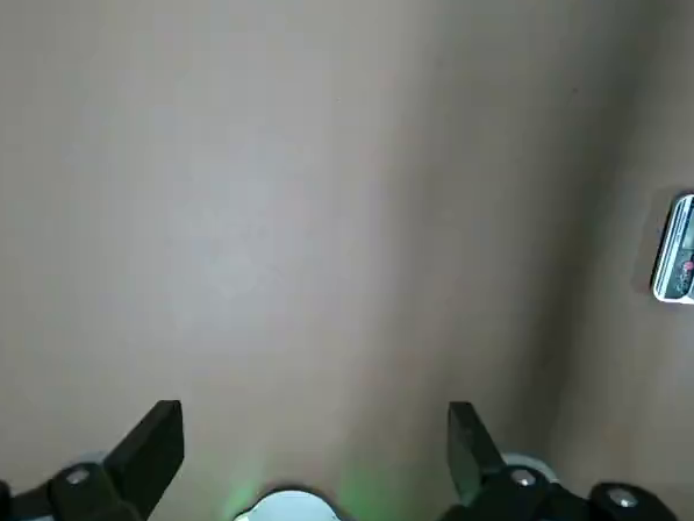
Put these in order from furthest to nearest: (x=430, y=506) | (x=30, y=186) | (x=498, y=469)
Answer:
1. (x=430, y=506)
2. (x=30, y=186)
3. (x=498, y=469)

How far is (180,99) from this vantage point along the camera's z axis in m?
0.562

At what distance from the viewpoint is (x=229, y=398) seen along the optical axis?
667mm

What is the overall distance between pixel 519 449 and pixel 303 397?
34.6 centimetres

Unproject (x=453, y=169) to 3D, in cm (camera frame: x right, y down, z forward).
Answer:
(14.0, -12.0, 59.2)

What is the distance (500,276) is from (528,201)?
10.8 centimetres

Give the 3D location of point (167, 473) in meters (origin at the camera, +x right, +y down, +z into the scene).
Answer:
(-0.051, 0.061, 0.127)

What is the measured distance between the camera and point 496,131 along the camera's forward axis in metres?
0.581

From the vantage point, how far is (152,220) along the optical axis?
59.9 centimetres

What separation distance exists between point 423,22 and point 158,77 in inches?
13.11

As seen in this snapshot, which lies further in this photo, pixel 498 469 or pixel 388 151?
pixel 388 151

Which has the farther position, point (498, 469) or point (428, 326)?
point (428, 326)

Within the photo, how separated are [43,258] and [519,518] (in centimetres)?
69.1

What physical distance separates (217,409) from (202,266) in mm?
222

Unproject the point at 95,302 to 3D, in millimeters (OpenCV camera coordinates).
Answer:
(-352, 59, 625)

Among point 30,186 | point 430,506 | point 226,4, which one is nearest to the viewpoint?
point 226,4

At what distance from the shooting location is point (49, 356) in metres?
0.643

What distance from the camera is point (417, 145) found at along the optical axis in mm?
583

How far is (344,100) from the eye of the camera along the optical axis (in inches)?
22.34

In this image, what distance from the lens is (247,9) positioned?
53.9 centimetres

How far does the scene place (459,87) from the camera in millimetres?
567

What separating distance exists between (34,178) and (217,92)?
0.882ft

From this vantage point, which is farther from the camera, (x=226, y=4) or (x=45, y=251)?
(x=45, y=251)
